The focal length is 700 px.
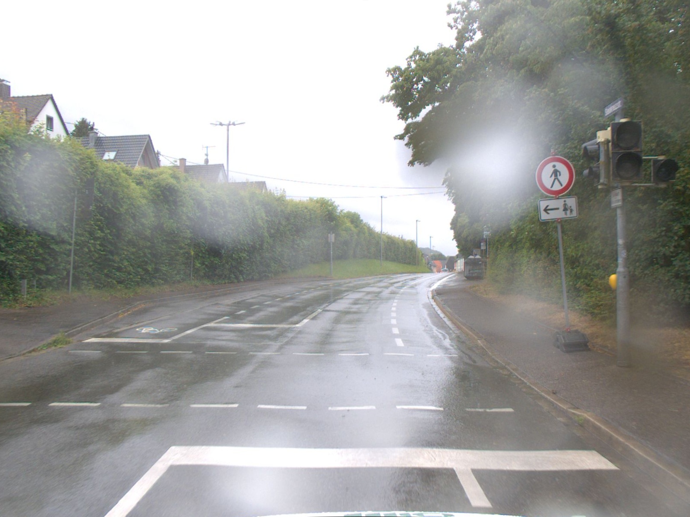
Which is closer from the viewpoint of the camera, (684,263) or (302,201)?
(684,263)

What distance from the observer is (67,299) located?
19390 millimetres

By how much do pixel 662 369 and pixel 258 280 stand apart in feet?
107

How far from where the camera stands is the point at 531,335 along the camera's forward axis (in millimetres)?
12552

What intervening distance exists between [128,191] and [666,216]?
17.3 meters

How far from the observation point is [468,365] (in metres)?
10.9

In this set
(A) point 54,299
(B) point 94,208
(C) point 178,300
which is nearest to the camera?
(A) point 54,299

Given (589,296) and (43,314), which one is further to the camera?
(43,314)

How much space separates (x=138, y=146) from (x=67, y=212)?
4393 centimetres

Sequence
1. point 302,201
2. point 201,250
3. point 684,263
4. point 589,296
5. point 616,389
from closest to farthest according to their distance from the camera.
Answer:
point 616,389 → point 684,263 → point 589,296 → point 201,250 → point 302,201

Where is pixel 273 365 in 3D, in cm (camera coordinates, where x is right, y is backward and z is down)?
(-102, -994, 145)

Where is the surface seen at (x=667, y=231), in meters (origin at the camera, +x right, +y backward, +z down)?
(5.21, -11.12, -0.41)

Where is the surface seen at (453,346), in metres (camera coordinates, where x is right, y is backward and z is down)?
(1.74, -11.08, 1.34)

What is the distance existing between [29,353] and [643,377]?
8896 mm

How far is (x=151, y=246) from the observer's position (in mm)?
25264

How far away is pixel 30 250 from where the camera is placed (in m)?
17.9

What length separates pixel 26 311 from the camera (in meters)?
16.6

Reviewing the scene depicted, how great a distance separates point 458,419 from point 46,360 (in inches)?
243

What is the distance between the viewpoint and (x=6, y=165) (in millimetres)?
16153

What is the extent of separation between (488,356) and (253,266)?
28.2 meters

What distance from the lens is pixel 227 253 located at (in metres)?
33.3

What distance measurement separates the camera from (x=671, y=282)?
10.6 m

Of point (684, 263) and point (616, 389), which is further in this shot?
point (684, 263)
